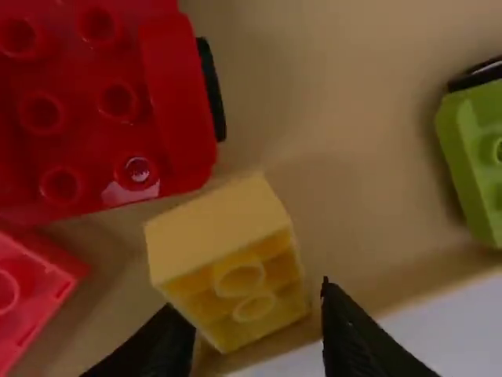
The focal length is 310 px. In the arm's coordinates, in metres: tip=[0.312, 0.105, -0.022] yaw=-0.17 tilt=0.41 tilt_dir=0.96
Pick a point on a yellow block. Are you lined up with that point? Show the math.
Yellow block: at (220, 228)
Spot straight below the gripper: (259, 302)
Error right in the picture ≈ -0.013 m
Error up in the picture ≈ 0.028 m
Picture right, in the arm's axes = (cos(yaw), sin(yaw)) = (cos(-0.17), sin(-0.17)) = (0.986, -0.169)
Picture up, in the arm's axes = (-sin(yaw), cos(yaw)) = (0.169, 0.986)
Move = error right · picture right + error up · picture up = -0.013 · (0.986, -0.169) + 0.028 · (0.169, 0.986) = (-0.008, 0.030) m
Goal = tip + move = (0.312, 0.105) + (-0.008, 0.030) = (0.304, 0.135) m
Length of the move = √((-0.008)² + 0.030²) = 0.031 m
Lined up (within 0.02 m)? 0.031 ≥ 0.02, so no
